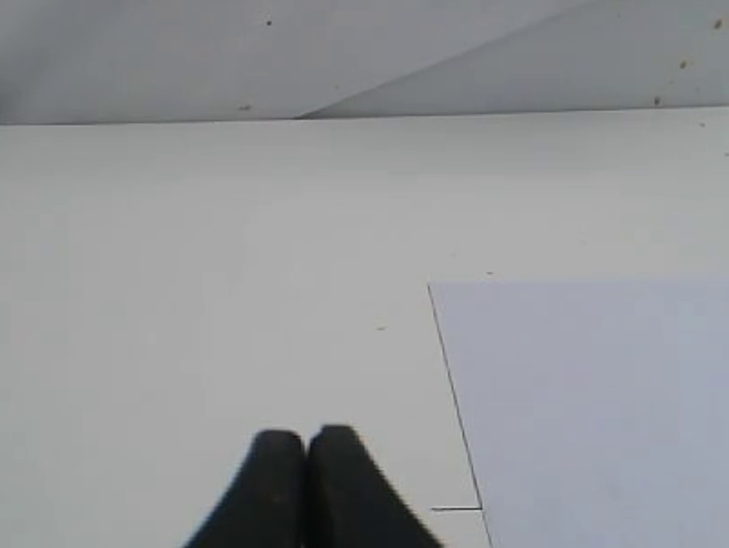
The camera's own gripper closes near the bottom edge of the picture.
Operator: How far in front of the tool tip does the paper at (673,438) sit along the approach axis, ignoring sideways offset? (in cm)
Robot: 24.3
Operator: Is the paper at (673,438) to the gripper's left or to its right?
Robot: right
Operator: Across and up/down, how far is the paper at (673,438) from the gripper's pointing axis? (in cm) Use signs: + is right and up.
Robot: 16.2, -12.6
